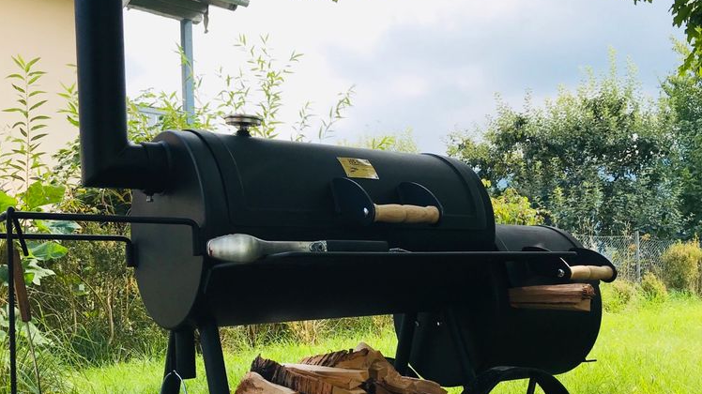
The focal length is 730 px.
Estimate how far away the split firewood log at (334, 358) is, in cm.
267.6
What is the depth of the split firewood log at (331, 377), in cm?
244.1
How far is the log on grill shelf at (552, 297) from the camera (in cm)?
274.6
